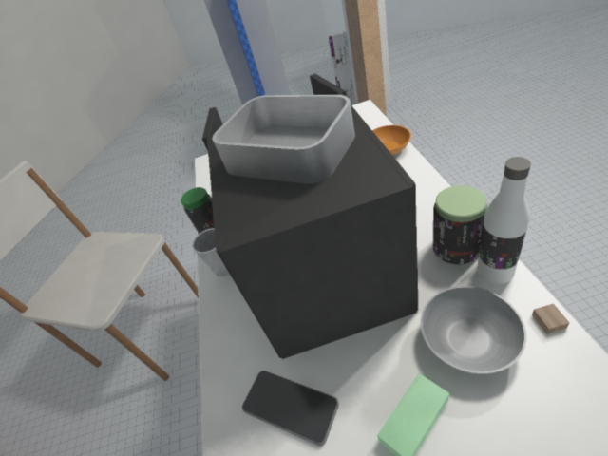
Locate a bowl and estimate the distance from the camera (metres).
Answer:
(393, 137), 0.992 metres

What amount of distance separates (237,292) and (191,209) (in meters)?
0.208

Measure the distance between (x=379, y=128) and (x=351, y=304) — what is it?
0.592 m

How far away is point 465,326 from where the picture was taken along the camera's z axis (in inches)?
23.11

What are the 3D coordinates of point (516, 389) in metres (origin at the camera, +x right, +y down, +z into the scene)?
(0.295, 0.224, 0.512)

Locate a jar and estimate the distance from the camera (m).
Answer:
[199,208], 0.798 m

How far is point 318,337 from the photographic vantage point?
23.82 inches

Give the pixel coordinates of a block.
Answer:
[413,417]

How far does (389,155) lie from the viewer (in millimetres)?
490

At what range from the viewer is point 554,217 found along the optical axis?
5.549 ft

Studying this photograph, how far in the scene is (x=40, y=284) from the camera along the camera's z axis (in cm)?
219.3

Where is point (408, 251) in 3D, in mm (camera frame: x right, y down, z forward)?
(147, 33, 514)

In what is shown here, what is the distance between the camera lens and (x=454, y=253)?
651 mm

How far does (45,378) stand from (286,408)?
66.64 inches

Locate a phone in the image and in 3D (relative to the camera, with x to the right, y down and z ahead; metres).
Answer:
(292, 407), at (-0.018, 0.270, 0.556)

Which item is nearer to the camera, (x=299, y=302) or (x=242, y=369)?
(x=299, y=302)

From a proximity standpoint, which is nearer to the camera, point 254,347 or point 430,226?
point 254,347

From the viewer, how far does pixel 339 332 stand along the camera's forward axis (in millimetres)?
611

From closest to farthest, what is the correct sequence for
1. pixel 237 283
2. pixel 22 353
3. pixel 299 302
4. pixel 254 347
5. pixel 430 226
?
pixel 237 283, pixel 299 302, pixel 254 347, pixel 430 226, pixel 22 353

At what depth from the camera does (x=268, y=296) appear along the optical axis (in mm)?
507

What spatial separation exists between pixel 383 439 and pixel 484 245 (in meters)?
0.331
